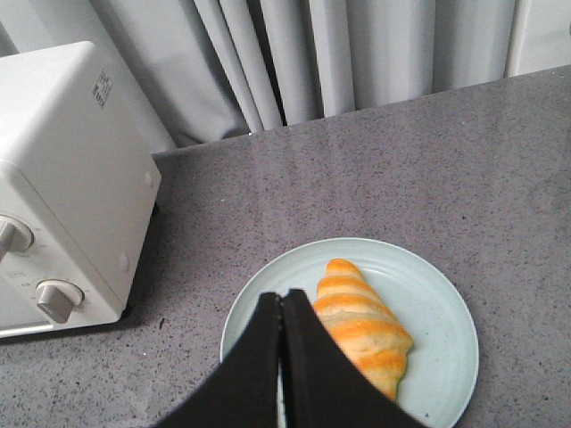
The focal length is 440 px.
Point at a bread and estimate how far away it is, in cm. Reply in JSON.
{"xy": [362, 324], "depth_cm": 32.4}
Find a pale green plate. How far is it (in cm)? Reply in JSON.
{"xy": [436, 356], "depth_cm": 34.6}
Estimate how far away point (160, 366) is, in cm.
39.0
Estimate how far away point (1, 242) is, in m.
0.296
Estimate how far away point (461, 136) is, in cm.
54.0
